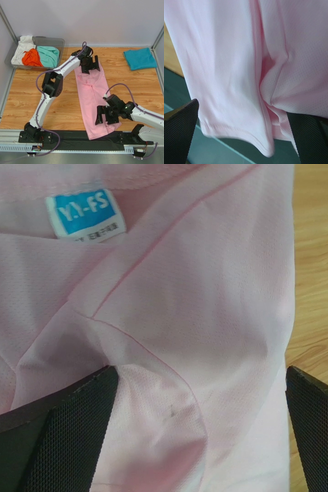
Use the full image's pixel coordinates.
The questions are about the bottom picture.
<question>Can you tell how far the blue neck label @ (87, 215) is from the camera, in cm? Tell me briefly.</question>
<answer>The camera is separated from the blue neck label @ (87, 215) by 11.5 centimetres.</answer>
